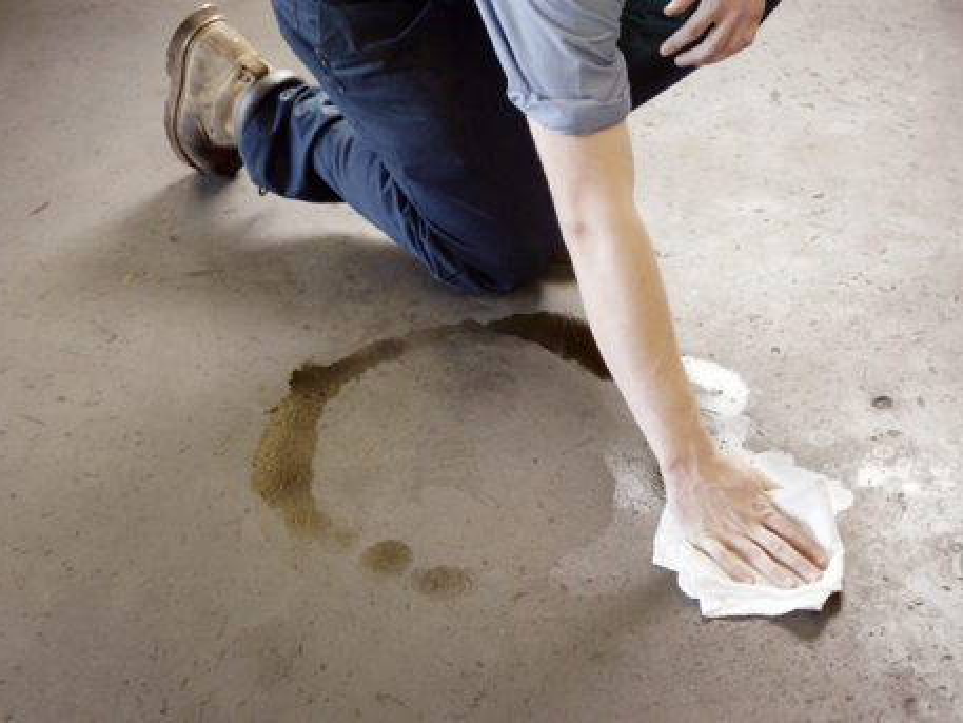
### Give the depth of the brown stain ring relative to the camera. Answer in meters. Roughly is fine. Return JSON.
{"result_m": 1.7}

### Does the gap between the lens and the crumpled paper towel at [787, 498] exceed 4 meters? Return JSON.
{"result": false}

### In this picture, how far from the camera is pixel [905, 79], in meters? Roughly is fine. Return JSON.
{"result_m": 2.1}

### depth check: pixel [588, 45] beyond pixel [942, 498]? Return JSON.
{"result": false}

